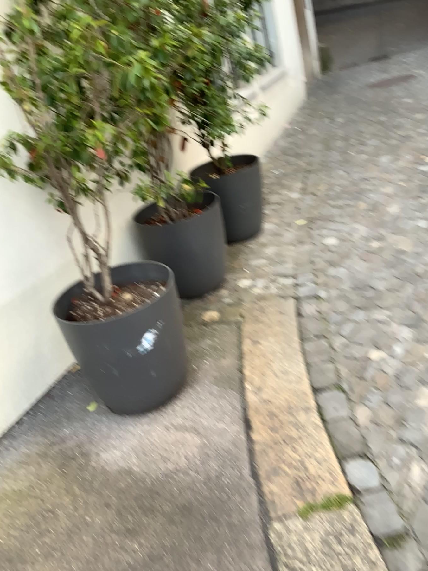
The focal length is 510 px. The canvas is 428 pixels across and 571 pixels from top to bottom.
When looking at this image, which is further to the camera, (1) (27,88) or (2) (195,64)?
(2) (195,64)

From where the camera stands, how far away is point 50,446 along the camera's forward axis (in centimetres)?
221

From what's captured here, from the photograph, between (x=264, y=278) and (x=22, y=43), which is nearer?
(x=22, y=43)

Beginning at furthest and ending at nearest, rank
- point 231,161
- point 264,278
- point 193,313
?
point 231,161 > point 264,278 > point 193,313

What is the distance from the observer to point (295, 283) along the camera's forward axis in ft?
10.0

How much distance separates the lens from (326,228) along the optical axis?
12.0 ft

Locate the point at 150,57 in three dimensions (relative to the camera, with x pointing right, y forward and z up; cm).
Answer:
(-26, 209, 95)

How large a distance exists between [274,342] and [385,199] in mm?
1864

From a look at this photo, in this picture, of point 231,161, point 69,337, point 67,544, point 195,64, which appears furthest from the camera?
point 231,161

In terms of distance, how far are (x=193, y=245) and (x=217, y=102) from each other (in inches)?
31.5

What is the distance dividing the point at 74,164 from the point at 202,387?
114 cm

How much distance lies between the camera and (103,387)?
2.19 metres

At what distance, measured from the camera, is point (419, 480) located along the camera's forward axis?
5.51 feet

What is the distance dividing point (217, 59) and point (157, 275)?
1.44 metres

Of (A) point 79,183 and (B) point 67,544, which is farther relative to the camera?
(A) point 79,183

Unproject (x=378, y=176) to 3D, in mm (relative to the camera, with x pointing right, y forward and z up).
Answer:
(1416, 4340, 939)

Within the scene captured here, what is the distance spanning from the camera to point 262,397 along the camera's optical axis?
2.20 meters

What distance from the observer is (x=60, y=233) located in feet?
8.95

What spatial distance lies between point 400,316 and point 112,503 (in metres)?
1.56

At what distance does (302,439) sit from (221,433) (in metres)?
0.33

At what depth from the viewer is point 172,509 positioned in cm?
179

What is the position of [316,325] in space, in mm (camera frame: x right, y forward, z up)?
(527, 2600, -207)

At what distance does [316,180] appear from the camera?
4687mm
